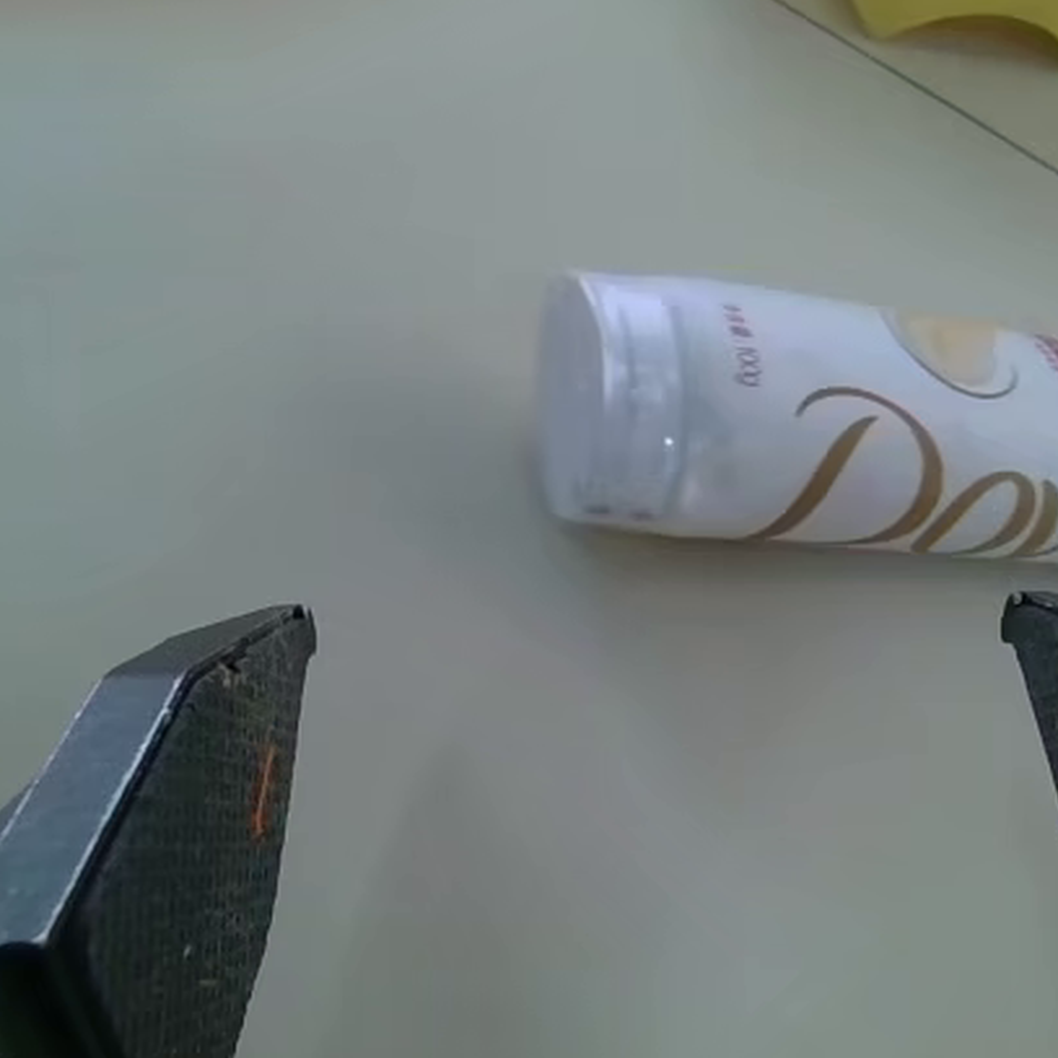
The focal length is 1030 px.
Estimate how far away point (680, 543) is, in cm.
16.6
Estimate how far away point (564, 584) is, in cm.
15.5
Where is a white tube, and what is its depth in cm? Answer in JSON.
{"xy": [714, 408], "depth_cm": 14.3}
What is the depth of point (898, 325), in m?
0.164
